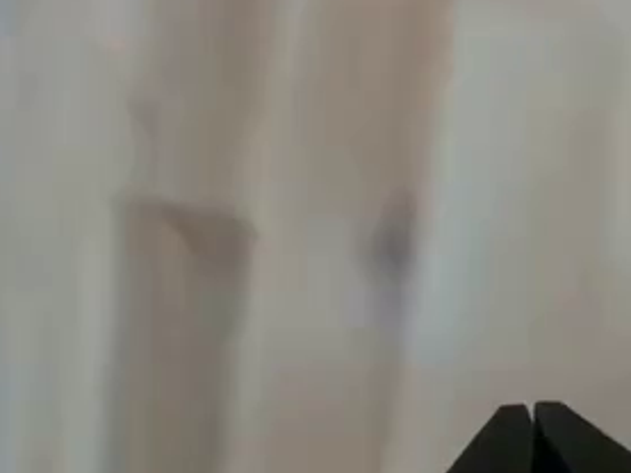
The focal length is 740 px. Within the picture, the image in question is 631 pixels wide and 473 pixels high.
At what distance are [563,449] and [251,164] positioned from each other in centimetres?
13.6

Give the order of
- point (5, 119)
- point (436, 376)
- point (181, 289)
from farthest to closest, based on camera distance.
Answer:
point (5, 119) > point (181, 289) > point (436, 376)

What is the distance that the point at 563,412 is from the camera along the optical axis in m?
0.097

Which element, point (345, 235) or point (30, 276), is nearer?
point (345, 235)

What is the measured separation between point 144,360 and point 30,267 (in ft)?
0.137

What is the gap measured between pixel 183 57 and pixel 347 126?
49 mm

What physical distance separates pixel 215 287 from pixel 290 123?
0.155 ft

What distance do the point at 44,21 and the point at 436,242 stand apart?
0.411ft

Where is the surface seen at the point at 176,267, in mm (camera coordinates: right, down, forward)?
(-35, 9, 206)

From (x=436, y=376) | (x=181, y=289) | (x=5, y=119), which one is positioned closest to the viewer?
(x=436, y=376)

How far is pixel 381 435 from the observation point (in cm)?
18.5

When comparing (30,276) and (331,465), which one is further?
(30,276)

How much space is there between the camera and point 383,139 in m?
0.193

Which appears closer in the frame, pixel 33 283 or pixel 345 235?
pixel 345 235

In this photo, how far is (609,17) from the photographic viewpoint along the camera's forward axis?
7.02 inches

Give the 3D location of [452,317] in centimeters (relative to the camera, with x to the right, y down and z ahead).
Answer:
(3.4, 2.0, 18.2)

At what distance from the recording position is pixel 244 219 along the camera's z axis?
0.202 meters

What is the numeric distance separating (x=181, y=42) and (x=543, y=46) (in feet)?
0.315

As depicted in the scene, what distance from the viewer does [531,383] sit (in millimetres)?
174

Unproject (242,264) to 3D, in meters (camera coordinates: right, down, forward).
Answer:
(-0.018, 0.008, 0.201)

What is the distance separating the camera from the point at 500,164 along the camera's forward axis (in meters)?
0.183

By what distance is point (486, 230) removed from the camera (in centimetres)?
18.2

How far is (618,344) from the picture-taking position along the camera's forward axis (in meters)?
0.169
